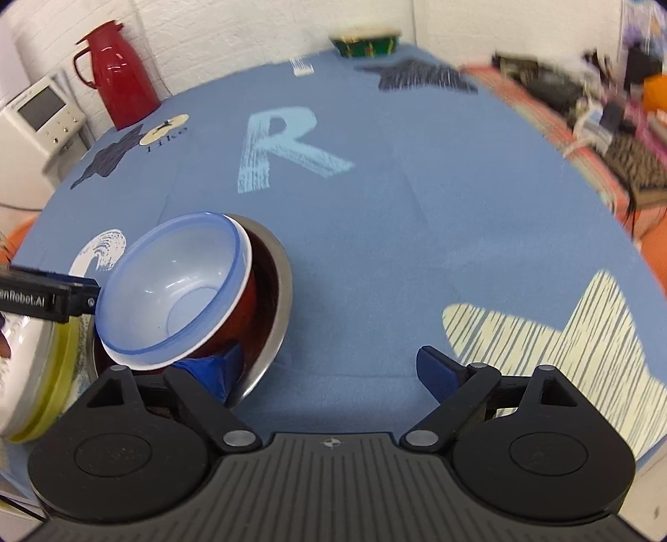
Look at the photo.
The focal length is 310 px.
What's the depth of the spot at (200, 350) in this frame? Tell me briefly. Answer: About 11.5 cm.
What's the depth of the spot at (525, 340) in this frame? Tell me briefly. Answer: About 15.6 cm.
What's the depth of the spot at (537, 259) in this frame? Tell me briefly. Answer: About 18.7 cm.
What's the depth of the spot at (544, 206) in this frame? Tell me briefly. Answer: About 21.5 cm.
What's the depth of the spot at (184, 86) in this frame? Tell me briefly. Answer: About 64.2 cm.
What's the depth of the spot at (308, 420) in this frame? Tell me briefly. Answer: About 15.2 cm.
